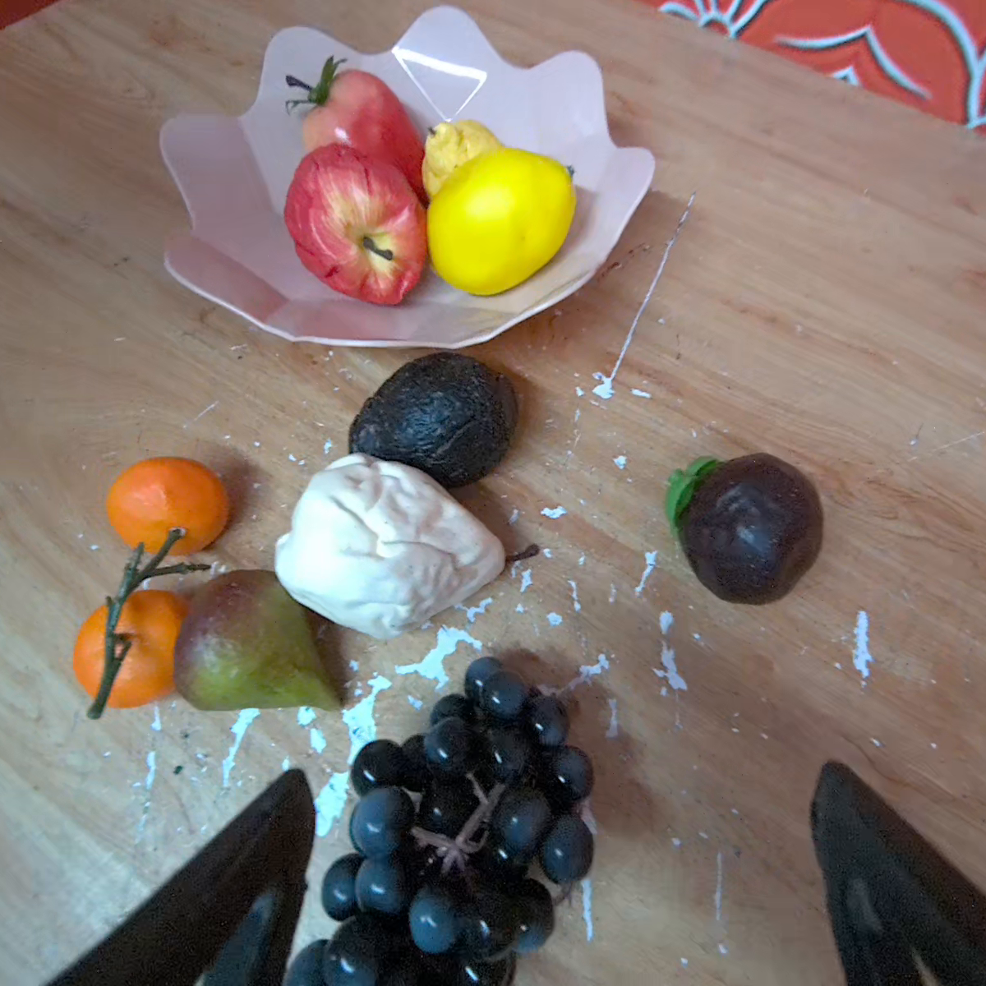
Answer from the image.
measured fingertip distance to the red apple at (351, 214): 26.6 centimeters
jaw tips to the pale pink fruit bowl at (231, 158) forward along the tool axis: 29.4 centimeters
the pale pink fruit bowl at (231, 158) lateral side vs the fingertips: Left
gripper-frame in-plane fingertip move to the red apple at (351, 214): Left by 10.8 centimeters; up by 7.6 centimeters
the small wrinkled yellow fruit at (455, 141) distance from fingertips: 32.1 centimeters
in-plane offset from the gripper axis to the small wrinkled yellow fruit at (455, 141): Left by 6.6 centimeters; up by 10.9 centimeters
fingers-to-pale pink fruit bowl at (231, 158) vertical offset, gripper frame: Up by 10.1 centimeters
